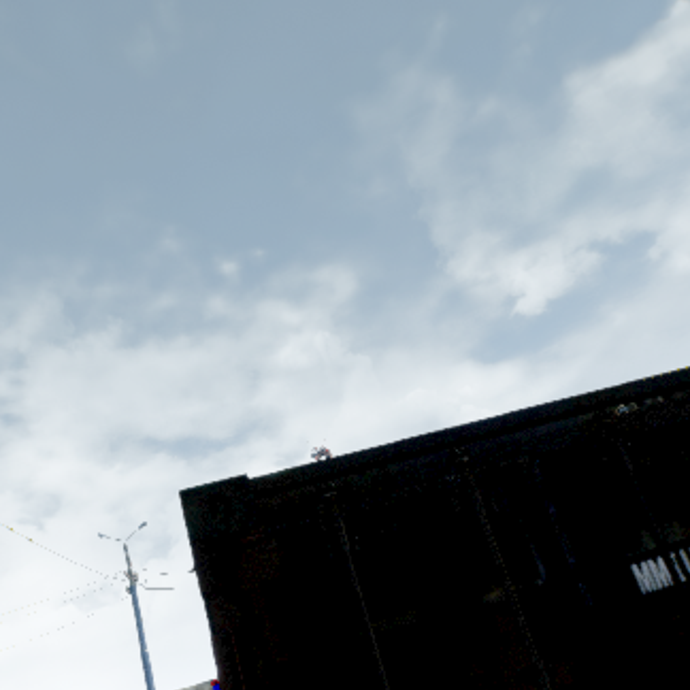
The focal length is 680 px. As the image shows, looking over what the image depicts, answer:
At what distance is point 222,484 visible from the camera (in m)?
2.36

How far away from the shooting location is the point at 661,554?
7.99ft

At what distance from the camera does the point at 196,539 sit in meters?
2.26

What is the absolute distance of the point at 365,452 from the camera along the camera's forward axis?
2554mm

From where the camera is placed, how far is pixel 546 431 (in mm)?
2664

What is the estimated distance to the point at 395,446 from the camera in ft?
8.46
